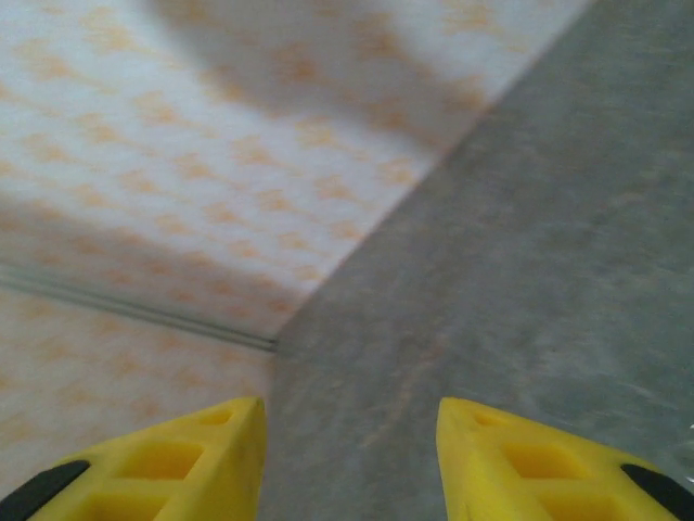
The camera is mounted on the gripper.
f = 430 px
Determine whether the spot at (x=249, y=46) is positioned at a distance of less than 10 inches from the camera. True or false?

False

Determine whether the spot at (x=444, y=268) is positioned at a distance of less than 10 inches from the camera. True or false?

False

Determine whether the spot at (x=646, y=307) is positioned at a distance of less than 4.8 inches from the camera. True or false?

False

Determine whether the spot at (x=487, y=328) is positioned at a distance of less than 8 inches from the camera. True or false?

False

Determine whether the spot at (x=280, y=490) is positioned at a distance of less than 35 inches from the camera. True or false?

True

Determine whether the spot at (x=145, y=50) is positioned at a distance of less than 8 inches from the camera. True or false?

False

